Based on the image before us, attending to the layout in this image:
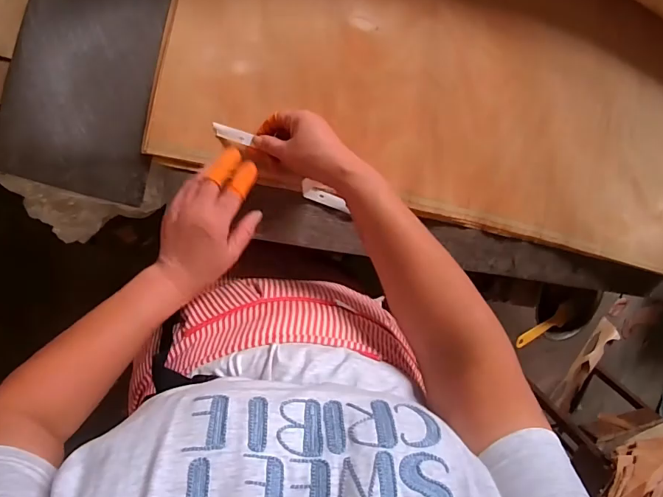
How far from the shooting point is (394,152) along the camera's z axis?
0.526 metres

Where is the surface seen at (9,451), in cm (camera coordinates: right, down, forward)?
(-19.8, 13.9, 21.7)

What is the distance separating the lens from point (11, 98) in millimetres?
426

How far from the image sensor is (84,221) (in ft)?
3.419

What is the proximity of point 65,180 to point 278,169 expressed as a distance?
255mm

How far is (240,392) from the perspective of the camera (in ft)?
0.825

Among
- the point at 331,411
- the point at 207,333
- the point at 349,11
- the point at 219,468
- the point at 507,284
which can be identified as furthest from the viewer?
the point at 507,284

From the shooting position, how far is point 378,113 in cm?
50.7

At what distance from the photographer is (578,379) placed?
1.727 m

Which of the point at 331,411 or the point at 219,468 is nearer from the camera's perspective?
the point at 219,468

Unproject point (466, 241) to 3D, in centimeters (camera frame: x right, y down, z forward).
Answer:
(18.6, -0.8, 60.3)

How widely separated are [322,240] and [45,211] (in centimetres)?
83.7

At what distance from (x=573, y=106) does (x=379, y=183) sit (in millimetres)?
380

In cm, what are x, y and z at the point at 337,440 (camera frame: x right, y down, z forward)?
(0.7, 10.5, 23.3)

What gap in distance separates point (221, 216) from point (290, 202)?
0.114 m

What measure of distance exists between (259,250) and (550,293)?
1.806ft

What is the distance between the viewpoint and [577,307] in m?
0.793

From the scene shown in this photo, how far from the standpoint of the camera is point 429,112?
1.716ft

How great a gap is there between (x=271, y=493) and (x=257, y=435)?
3.4 centimetres

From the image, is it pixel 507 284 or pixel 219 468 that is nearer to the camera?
pixel 219 468

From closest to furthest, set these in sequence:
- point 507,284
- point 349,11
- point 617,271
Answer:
1. point 349,11
2. point 617,271
3. point 507,284

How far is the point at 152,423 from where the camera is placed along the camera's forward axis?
231 mm

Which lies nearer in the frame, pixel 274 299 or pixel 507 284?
pixel 274 299
